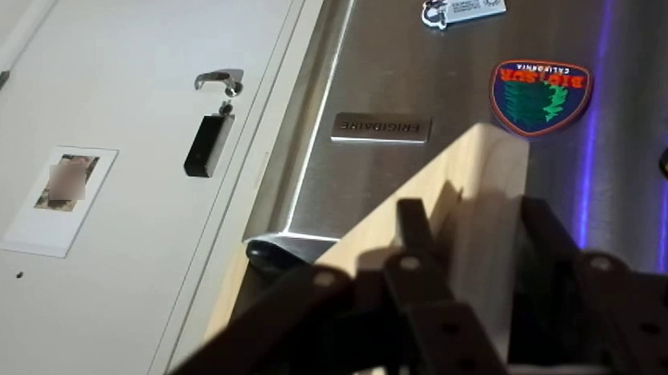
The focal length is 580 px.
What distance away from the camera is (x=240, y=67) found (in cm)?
177.9

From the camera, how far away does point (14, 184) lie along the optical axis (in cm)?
176.7

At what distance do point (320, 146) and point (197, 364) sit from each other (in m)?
0.388

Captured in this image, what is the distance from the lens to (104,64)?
1967 mm

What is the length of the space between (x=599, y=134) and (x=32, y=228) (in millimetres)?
1601

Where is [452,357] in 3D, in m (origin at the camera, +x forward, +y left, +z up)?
(0.090, -0.018, -0.026)

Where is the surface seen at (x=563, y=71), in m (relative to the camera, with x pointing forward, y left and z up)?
(0.450, -0.180, 0.092)

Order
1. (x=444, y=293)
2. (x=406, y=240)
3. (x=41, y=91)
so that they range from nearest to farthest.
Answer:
(x=444, y=293)
(x=406, y=240)
(x=41, y=91)

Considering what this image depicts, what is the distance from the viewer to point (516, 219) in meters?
0.159

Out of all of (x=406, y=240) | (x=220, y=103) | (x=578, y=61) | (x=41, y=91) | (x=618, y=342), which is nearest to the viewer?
(x=618, y=342)

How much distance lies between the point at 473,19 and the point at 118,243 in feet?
4.132

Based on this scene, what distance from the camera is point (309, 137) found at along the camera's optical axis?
1.611 feet

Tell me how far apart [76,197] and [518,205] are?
1.688 metres

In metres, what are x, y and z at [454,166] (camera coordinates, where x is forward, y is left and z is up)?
(0.175, -0.037, 0.007)

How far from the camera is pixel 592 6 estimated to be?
482 mm

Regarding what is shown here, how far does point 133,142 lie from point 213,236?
45.9 cm

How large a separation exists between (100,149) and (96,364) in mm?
659

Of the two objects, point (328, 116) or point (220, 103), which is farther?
point (220, 103)

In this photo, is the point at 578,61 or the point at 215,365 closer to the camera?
the point at 215,365

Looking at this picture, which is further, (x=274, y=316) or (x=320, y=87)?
(x=320, y=87)

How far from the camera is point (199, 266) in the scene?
56.20 inches

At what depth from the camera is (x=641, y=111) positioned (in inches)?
16.52

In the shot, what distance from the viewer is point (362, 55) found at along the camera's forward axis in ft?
1.724
